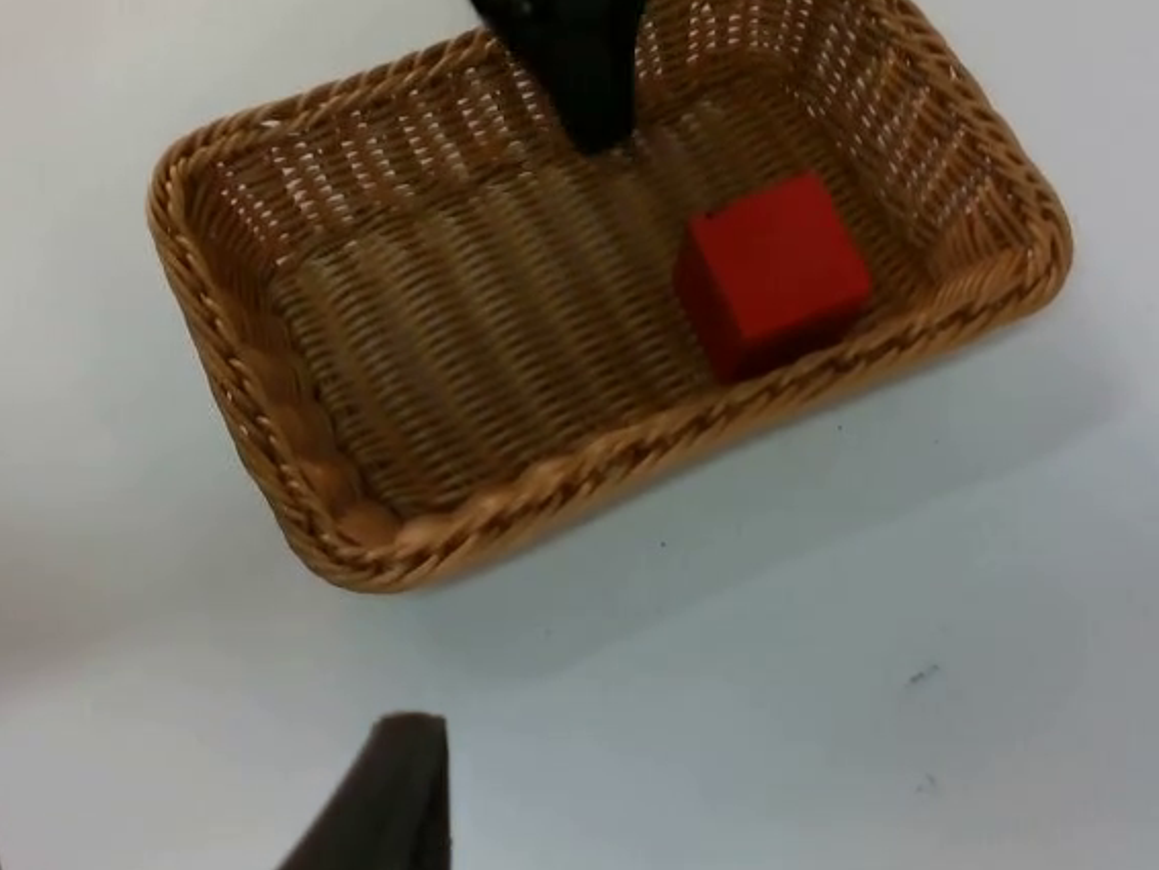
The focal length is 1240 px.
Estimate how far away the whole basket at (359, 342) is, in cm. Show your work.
Real span ≈ 29.8 cm
Edge pixels: (216, 395), (975, 86)
Span in the image = √((975 − 216)² + (395 − 86)²) = 819 px
Depth = focal length × real span ÷ span in the image = 1240 × 29.8 ÷ 819 = 45.1 cm
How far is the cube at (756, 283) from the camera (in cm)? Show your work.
Real span ≈ 6.5 cm
Edge pixels: (689, 314), (853, 240)
Span in the image = √((853 − 689)² + (314 − 240)²) = 180 px
Depth = focal length × real span ÷ span in the image = 1240 × 6.5 ÷ 180 = 44.8 cm
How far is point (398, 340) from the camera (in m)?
0.484
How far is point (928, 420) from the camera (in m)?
0.481
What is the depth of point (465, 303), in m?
0.491
